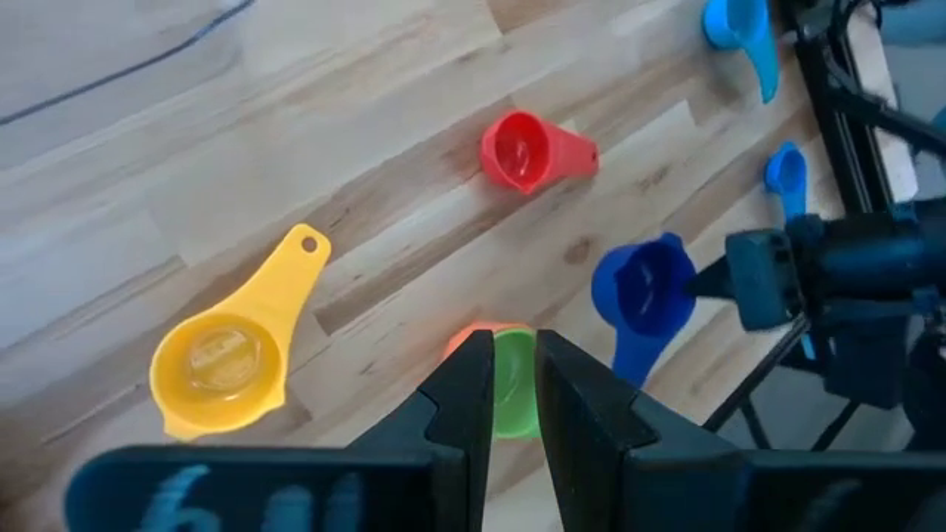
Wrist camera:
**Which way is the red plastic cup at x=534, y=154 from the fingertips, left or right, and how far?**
Right by 1.5in

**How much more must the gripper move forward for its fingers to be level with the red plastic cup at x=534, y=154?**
12.3in

